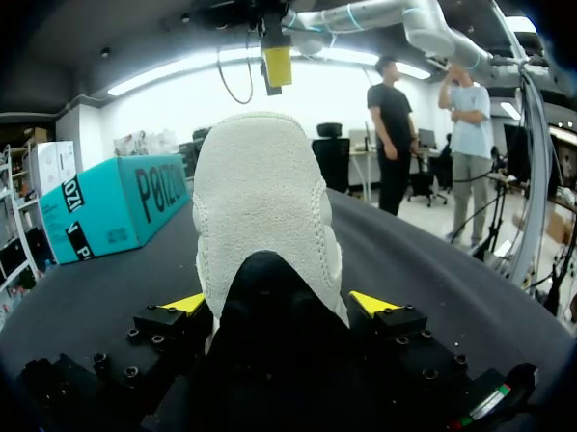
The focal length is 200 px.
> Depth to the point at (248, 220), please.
0.073 meters.
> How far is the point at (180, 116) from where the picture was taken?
2.574 meters.
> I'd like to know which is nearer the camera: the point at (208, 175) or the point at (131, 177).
The point at (208, 175).
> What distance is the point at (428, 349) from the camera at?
0.047 meters.
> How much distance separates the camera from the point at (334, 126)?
1.893 meters.
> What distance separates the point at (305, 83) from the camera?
2.837 meters.
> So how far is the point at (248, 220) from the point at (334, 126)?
2.090 meters.
